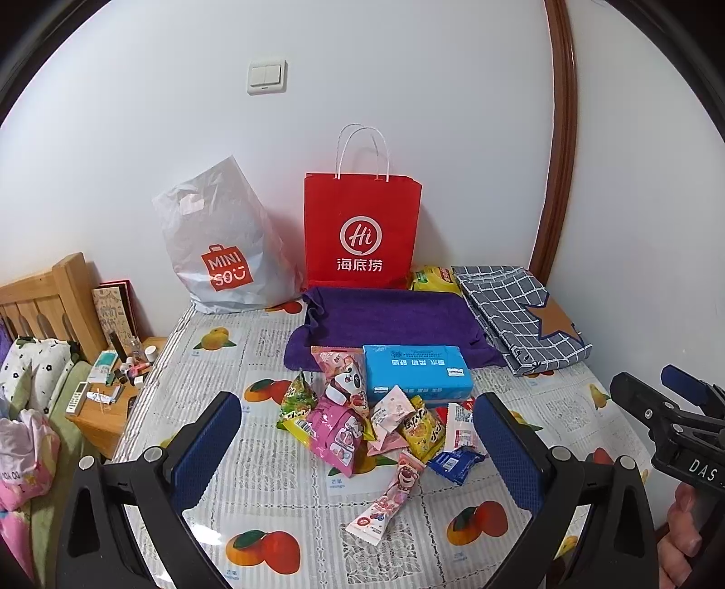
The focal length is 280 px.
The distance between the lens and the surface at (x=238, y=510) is 24 cm.
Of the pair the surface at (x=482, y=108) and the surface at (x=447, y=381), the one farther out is the surface at (x=482, y=108).
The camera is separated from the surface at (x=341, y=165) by 57 cm.
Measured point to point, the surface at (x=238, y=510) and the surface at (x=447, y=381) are 32 cm apart.
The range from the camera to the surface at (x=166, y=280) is 66 cm.
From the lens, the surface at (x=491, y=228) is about 70 cm away.
